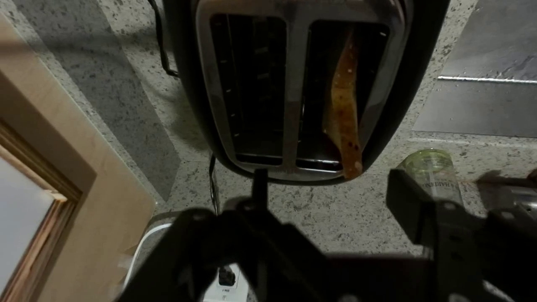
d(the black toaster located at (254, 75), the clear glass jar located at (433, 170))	46.0 centimetres.
